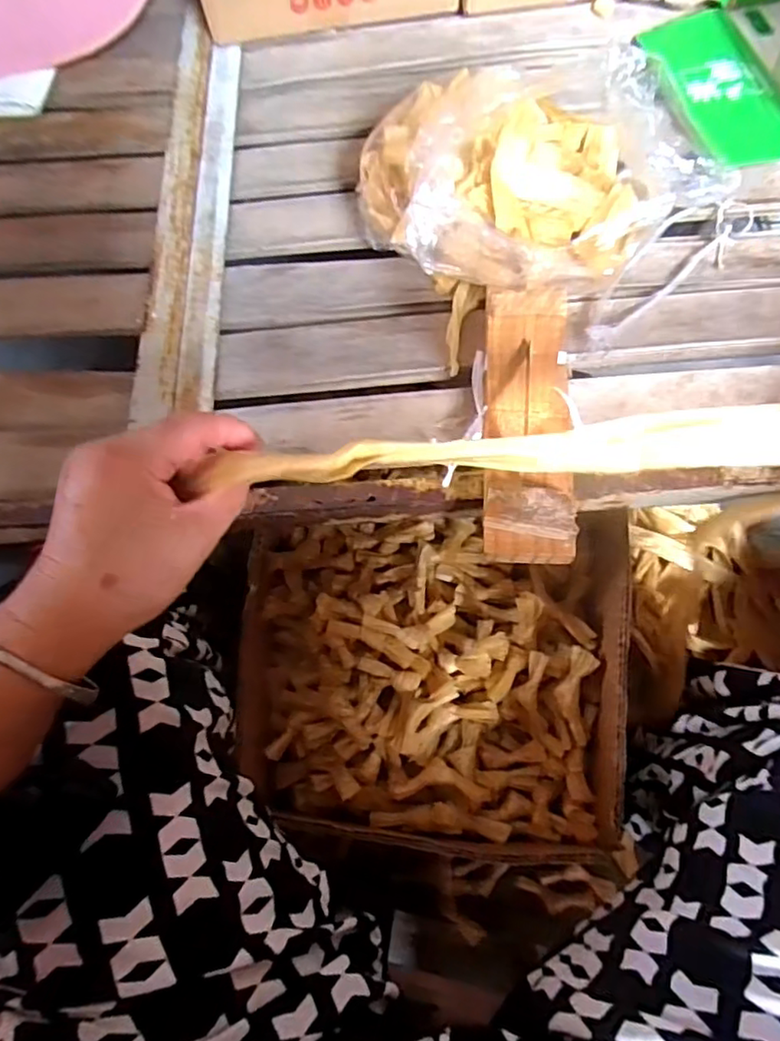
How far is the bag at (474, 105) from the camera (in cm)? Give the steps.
Opposite edges: (366, 233), (737, 172)
Real span: about 29.8 cm
Span in the image = sqrt((737 - 366)^2 + (233 - 172)^2) = 376 px
Focal length: about 600 px
Depth = focal length * real span / span in the image = 600 * 29.8 / 376 = 47.6 cm
